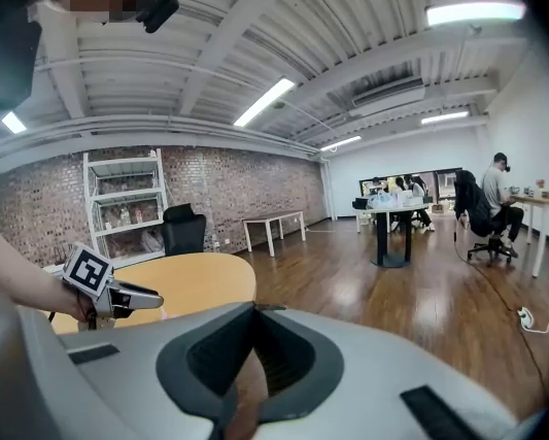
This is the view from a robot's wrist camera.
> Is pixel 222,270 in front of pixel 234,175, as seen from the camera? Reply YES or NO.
YES.
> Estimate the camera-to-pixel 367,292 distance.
Around 1.3 meters.
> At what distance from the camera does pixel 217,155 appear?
Around 2.9 meters.
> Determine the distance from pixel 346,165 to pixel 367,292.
Around 4.7 meters.
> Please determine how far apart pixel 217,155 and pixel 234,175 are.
Around 0.5 meters.
